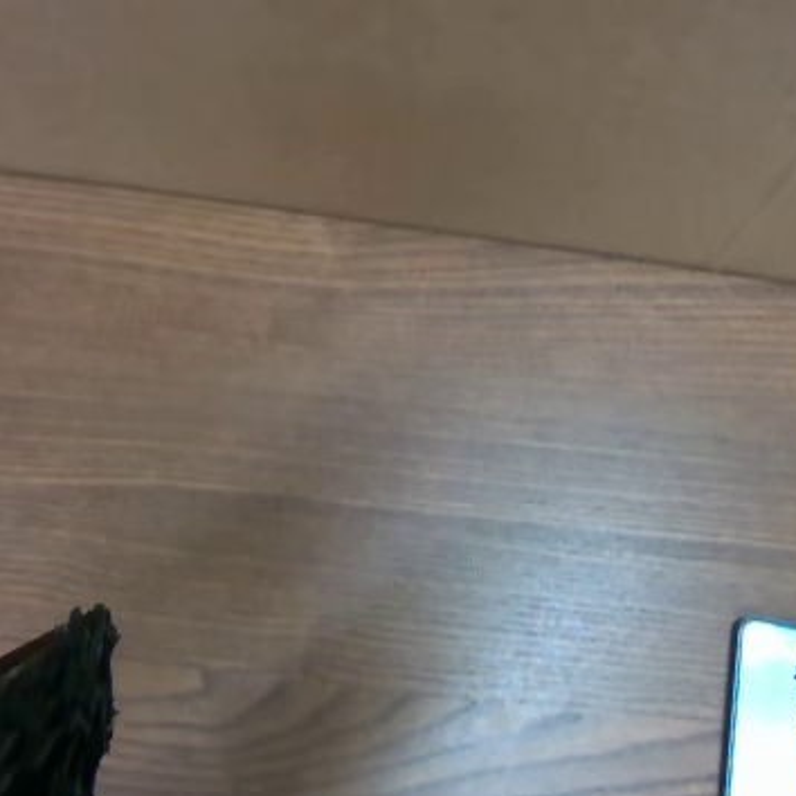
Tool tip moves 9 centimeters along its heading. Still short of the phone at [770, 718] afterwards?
Yes

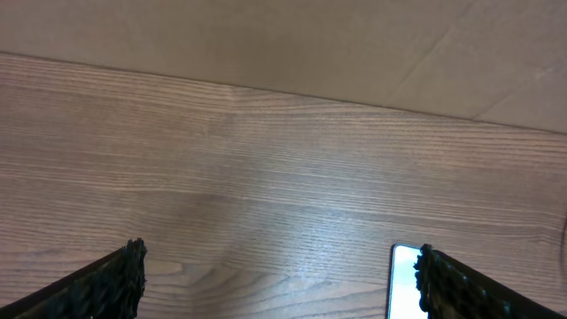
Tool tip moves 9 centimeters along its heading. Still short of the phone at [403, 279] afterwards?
Yes

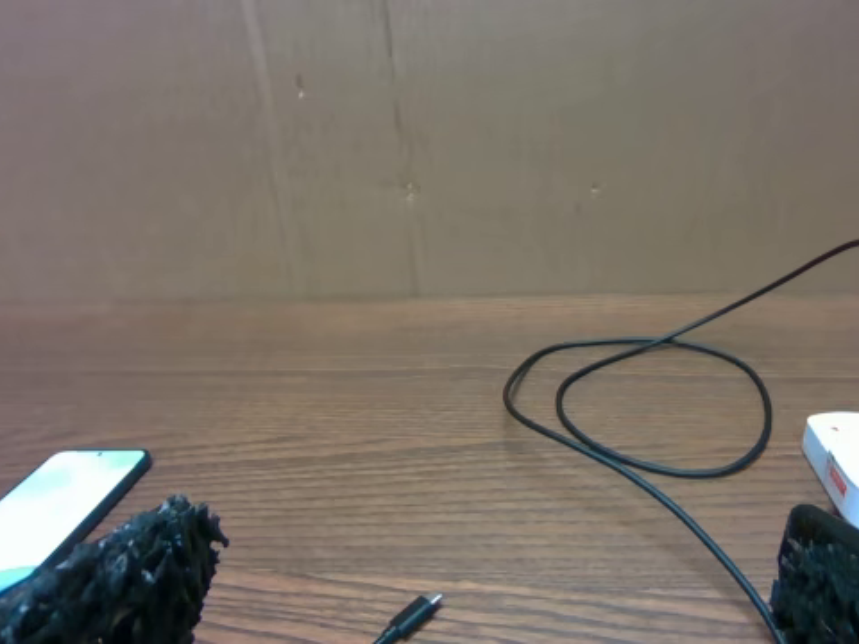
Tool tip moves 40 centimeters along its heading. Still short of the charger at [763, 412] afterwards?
No

